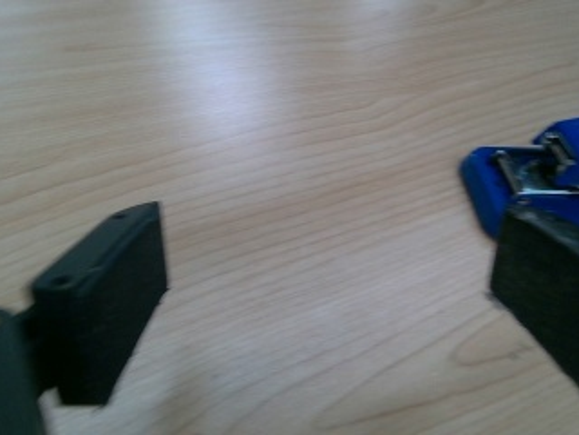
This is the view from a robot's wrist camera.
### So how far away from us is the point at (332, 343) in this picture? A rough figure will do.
127 mm

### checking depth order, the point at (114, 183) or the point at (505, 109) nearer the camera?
The point at (114, 183)

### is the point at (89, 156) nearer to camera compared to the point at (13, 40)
Yes

